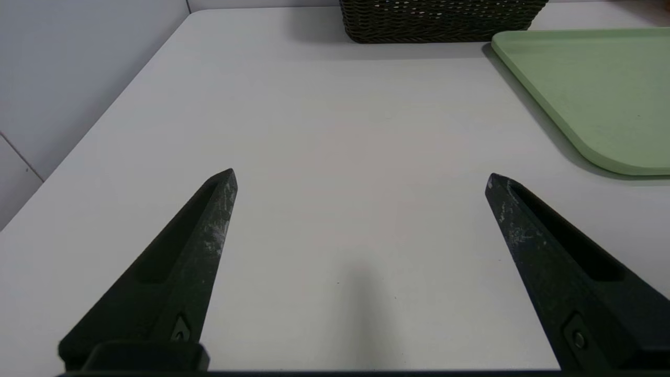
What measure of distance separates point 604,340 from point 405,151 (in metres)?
0.219

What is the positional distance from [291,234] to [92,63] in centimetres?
29.0

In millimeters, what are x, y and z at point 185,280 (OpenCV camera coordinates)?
(-35, 21, 78)

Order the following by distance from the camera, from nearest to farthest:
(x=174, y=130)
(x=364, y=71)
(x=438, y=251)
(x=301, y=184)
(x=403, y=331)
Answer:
(x=403, y=331) < (x=438, y=251) < (x=301, y=184) < (x=174, y=130) < (x=364, y=71)

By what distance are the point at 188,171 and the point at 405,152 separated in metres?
0.176

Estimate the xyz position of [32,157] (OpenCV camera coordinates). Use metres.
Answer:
(-0.241, -0.027, 0.267)

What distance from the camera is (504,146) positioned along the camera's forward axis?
280mm

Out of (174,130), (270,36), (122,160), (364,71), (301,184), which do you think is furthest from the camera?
(270,36)

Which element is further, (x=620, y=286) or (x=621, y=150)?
(x=621, y=150)

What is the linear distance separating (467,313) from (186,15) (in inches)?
23.41

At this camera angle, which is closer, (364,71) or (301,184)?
(301,184)

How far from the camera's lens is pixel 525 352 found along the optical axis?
166 mm

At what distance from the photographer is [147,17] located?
0.434 meters

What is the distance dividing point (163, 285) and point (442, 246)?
0.174 m

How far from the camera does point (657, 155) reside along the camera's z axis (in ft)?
0.870

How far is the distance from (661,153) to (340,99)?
273 millimetres

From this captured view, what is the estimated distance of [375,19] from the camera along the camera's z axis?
408 mm

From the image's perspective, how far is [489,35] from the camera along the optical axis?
0.432 m

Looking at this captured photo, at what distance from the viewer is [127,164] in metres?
0.274

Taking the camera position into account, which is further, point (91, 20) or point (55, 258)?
point (91, 20)

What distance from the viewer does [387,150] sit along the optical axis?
0.919ft

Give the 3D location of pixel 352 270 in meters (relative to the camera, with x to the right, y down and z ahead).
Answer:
(0.011, 0.047, 0.200)

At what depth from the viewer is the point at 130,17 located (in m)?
0.396
